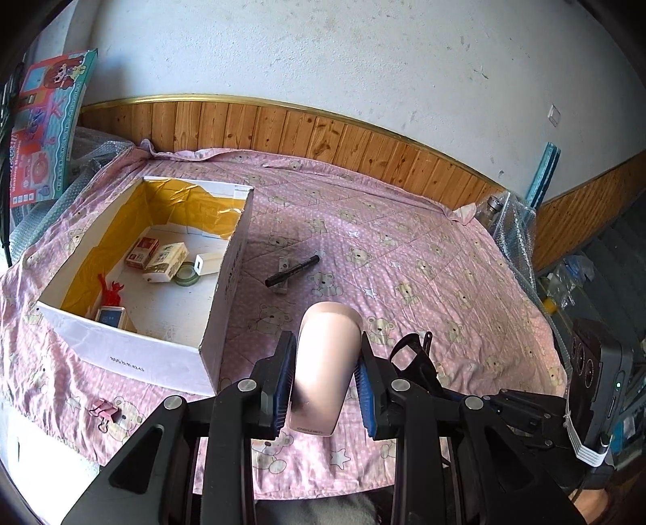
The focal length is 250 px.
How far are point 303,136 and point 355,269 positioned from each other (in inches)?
19.13

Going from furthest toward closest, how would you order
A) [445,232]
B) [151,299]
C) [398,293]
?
[445,232]
[398,293]
[151,299]

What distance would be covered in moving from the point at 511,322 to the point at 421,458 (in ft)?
2.270

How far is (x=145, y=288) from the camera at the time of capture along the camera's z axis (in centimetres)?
32.6

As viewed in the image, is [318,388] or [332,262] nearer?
[318,388]

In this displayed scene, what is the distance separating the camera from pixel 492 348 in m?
0.436

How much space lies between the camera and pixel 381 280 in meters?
0.501

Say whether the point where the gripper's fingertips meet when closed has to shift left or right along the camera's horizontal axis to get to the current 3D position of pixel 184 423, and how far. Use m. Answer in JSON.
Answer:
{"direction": "left", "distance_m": 0.043}

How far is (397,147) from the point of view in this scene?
74.3 centimetres

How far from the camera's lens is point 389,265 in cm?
54.5

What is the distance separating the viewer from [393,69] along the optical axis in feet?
1.808

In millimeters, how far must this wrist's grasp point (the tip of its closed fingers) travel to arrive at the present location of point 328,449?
202

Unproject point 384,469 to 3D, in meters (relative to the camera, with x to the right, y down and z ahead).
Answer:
(0.077, 0.245, 0.232)

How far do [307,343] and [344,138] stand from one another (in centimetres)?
78.1

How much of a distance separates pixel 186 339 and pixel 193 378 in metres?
0.101

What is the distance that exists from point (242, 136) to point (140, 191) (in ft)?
1.441

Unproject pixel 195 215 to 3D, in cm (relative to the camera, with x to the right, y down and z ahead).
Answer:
(-24.1, -11.2, 41.8)

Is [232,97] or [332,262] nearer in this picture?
[332,262]

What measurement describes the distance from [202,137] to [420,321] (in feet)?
2.664

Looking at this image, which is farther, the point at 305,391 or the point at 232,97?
the point at 232,97

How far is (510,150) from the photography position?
736 millimetres

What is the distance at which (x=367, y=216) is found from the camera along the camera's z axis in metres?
0.685

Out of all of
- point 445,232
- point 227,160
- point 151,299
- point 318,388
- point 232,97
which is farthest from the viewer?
point 445,232

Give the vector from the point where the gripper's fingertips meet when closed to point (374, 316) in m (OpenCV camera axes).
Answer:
(0.089, 0.039, 0.290)

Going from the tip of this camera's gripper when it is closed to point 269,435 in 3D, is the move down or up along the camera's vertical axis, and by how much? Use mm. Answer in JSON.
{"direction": "down", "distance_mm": 17}

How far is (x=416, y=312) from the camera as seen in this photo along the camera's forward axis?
1.501 ft

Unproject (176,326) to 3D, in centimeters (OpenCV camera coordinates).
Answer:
(-20.8, 7.5, 30.4)
